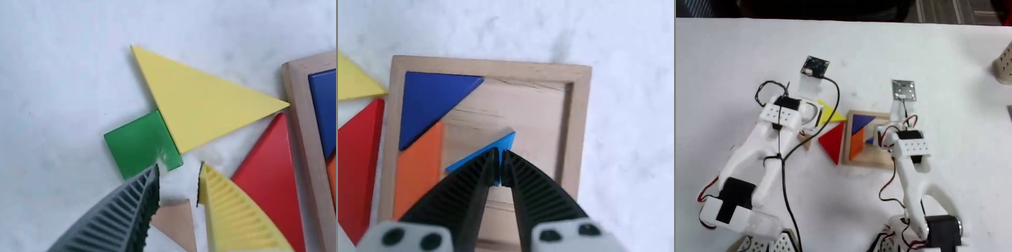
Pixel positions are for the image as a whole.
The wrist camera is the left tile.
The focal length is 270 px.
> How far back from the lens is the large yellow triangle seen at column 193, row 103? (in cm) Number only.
15.6
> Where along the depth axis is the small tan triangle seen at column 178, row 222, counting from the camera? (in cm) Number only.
16.5
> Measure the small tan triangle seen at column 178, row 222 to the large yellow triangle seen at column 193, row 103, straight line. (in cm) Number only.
7.4
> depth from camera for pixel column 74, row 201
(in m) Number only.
0.168
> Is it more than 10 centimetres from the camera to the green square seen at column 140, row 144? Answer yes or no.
yes
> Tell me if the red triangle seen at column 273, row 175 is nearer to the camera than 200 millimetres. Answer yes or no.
yes
